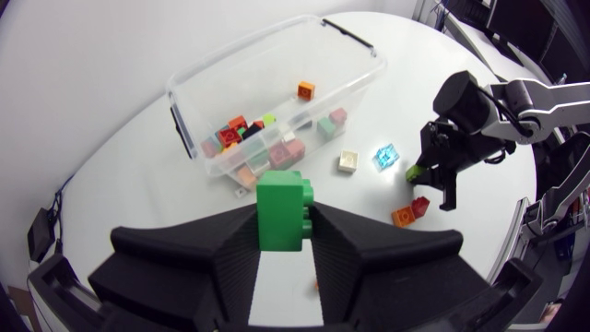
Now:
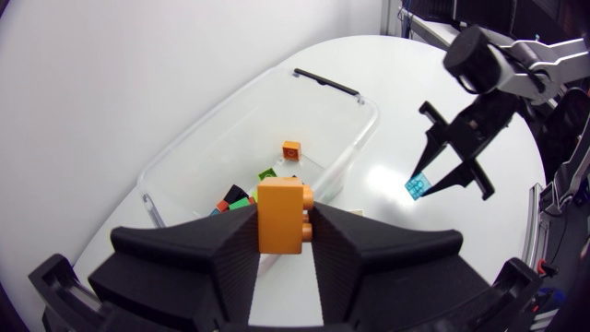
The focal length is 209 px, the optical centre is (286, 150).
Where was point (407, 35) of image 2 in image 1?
[439, 29]
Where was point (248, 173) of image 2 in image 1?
[263, 104]
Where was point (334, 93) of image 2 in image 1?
[352, 43]
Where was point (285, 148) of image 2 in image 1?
[300, 87]
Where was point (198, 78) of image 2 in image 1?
[233, 17]
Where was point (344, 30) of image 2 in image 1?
[379, 7]
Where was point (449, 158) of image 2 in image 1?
hidden
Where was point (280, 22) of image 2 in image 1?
out of view
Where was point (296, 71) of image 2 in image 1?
[324, 20]
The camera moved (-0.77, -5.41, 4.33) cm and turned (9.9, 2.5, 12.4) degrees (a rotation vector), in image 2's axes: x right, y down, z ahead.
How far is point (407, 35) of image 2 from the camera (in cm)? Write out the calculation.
Match in image 1: (439, 29)
Lens distortion: too large to triangulate
Estimated depth: about 107.7 cm
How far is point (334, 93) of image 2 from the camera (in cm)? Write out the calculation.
Match in image 1: (352, 43)
Lens distortion: too large to triangulate
Estimated depth: about 26.9 cm
